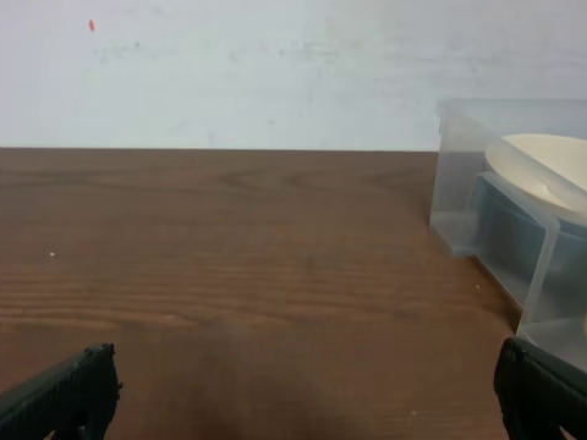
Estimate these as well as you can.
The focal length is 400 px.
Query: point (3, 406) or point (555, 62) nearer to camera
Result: point (3, 406)
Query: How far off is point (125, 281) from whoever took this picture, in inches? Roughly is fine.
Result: 14 in
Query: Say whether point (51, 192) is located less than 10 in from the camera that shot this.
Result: no
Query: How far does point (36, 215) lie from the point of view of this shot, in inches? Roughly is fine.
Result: 17 in
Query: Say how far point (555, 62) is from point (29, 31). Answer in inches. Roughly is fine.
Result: 28 in
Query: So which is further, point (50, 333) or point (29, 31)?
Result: point (29, 31)
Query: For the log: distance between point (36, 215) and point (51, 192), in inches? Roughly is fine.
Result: 2 in
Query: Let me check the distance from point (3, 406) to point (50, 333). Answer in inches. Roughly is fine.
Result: 11 in
